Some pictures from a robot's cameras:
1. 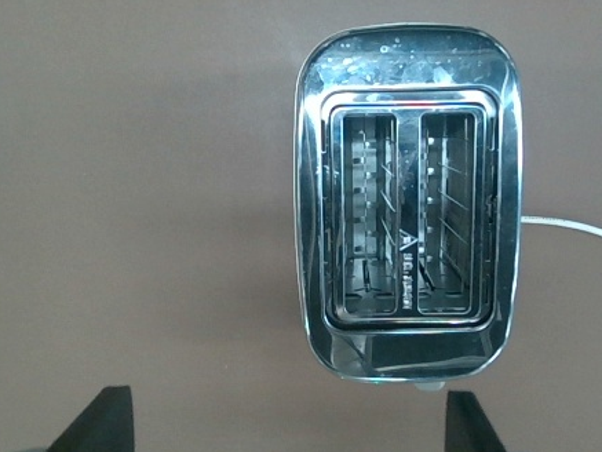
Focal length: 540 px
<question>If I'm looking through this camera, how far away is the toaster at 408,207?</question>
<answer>362 millimeters</answer>
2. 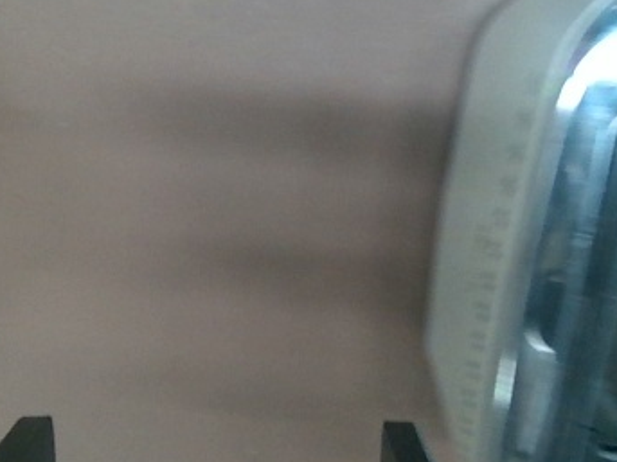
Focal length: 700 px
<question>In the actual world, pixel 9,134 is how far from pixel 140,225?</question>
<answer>100 millimeters</answer>
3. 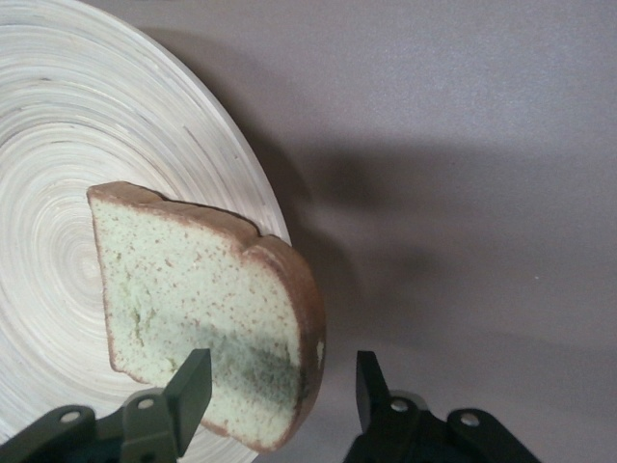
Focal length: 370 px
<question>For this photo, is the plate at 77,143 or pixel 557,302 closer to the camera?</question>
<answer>Pixel 557,302</answer>
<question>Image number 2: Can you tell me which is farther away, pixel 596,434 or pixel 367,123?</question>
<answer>Pixel 367,123</answer>
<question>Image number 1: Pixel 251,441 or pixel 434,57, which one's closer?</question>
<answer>Pixel 434,57</answer>
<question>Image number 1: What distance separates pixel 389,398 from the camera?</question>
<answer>580 millimeters</answer>
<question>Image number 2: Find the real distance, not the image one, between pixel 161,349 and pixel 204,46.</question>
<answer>200 millimeters</answer>
